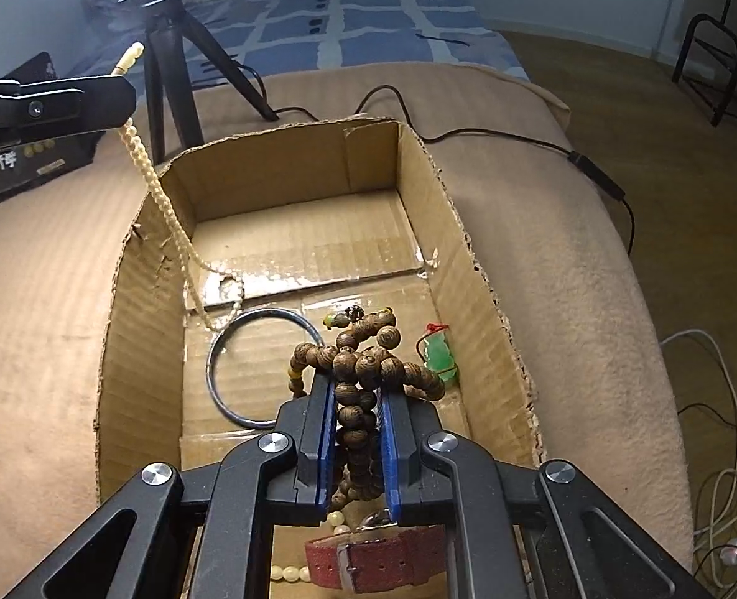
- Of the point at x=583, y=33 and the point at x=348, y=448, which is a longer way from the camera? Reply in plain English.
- Of the point at x=583, y=33 and the point at x=348, y=448, the more remote from the camera is the point at x=583, y=33.
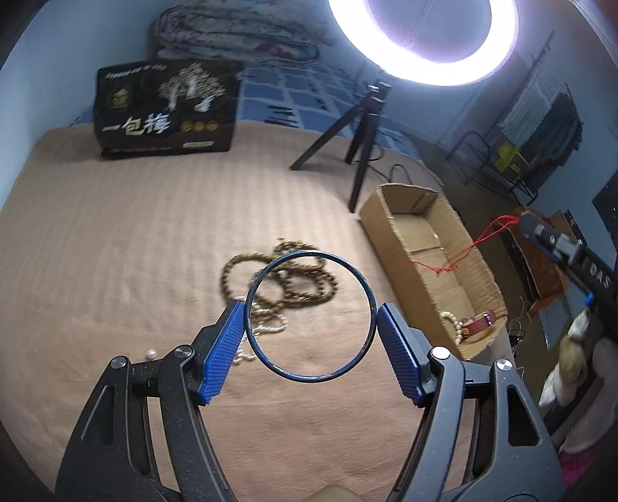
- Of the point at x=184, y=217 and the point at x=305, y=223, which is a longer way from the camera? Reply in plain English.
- Of the point at x=184, y=217 and the point at x=305, y=223, the more remote from the camera is the point at x=305, y=223.
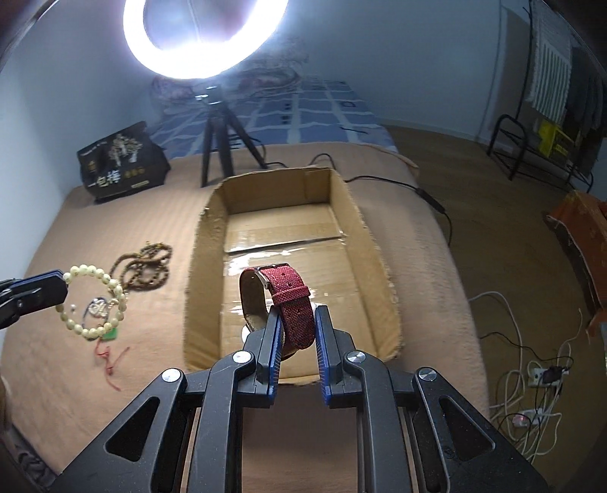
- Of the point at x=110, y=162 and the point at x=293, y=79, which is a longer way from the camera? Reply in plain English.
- Of the point at x=110, y=162 and the point at x=293, y=79, the more remote from the camera is the point at x=293, y=79.
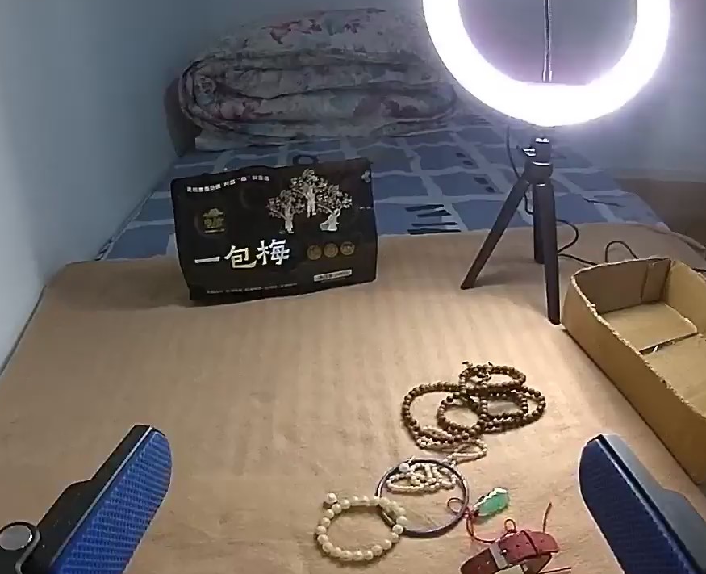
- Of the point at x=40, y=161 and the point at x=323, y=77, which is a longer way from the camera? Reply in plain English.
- Of the point at x=40, y=161 and the point at x=323, y=77, the more remote from the camera is the point at x=323, y=77.
